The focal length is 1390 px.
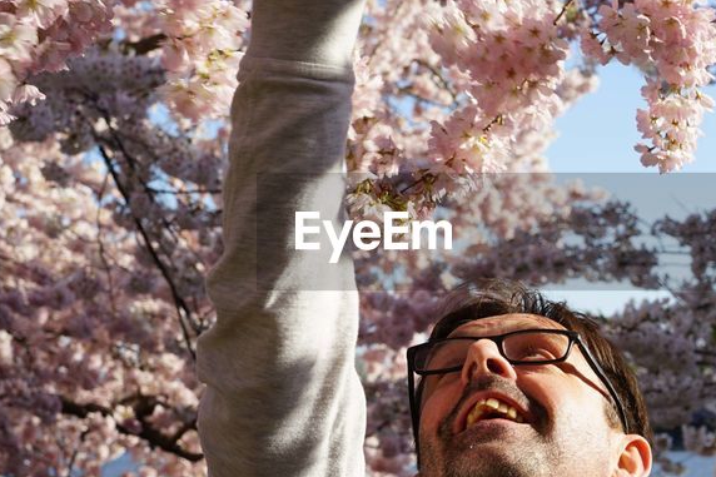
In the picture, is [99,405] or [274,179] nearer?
[274,179]

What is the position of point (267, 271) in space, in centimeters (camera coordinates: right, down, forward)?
(-8, 3, 123)

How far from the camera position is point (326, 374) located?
1258 millimetres

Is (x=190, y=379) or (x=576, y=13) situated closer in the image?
(x=576, y=13)

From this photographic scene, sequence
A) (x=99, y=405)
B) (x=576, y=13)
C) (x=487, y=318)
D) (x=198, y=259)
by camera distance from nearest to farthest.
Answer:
(x=487, y=318) < (x=576, y=13) < (x=198, y=259) < (x=99, y=405)

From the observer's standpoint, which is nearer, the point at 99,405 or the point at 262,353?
the point at 262,353

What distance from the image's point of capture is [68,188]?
877cm

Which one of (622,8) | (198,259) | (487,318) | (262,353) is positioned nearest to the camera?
(262,353)

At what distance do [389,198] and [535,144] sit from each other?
1019 cm

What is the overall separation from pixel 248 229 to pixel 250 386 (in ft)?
0.45

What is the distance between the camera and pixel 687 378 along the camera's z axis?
7.47m

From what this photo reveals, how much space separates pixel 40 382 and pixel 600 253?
10.4 ft

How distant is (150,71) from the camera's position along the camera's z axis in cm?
569

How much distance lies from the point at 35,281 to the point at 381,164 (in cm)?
609

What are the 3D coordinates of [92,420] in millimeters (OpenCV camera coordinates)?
(-1432, 984, 7726)

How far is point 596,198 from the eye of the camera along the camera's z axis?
1232cm

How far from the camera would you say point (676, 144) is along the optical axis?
216cm

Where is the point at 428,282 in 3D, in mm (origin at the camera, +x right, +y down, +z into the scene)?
(430, 265, 8415)

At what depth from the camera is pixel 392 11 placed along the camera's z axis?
9.59 metres

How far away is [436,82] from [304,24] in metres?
8.43

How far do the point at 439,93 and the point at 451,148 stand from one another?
7541 mm

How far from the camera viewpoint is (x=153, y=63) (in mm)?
5796

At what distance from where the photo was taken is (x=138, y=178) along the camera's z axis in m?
5.74
